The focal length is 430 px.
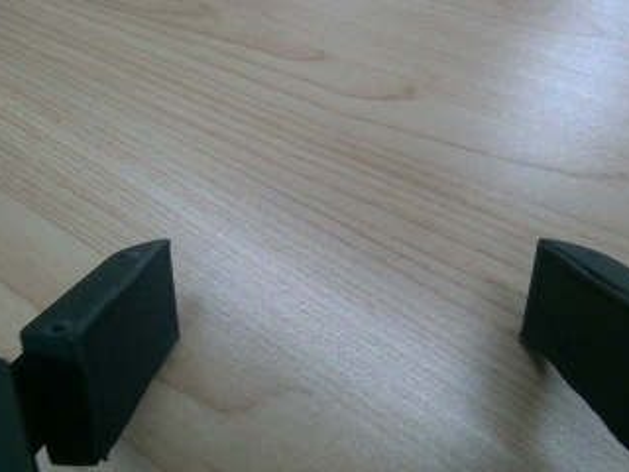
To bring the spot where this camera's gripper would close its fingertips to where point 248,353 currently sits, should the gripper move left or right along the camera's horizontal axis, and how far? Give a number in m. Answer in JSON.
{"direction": "left", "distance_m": 0.024}

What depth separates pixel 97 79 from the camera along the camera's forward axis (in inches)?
5.58

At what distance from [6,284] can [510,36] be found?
0.175m

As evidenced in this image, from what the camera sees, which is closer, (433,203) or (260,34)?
(433,203)

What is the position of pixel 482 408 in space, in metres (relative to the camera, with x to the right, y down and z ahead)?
(0.037, 0.038, 0.093)

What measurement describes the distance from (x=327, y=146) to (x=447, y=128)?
3.7cm

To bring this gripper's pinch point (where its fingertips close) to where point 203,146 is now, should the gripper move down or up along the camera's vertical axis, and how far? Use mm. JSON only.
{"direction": "up", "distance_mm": 33}

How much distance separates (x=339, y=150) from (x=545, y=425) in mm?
86

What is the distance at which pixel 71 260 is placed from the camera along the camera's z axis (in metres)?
0.111

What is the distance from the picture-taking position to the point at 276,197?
0.392ft

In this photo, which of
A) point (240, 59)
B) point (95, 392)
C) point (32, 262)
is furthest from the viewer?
point (240, 59)

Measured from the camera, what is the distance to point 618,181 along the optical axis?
121 millimetres

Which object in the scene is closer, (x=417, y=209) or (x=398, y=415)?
(x=398, y=415)

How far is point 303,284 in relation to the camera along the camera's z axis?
10.7cm

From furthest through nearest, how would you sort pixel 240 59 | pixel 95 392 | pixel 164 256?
pixel 240 59, pixel 164 256, pixel 95 392

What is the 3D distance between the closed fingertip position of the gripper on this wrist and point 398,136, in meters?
0.044

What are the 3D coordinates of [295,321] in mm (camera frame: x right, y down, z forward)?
(-4, 21, 103)

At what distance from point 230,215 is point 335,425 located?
0.195 feet

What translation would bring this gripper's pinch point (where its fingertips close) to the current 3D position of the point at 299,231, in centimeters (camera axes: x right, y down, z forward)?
(-1.3, -0.8, 0.2)

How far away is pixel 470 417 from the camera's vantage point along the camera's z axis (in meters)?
0.092

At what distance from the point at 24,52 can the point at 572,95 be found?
18.7 cm

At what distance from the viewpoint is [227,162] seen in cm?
12.5

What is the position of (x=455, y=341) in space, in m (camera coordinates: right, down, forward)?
(0.033, 0.025, 0.100)

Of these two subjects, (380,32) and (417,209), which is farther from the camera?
(380,32)

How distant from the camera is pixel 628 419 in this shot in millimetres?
66

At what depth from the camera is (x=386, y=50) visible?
0.148m
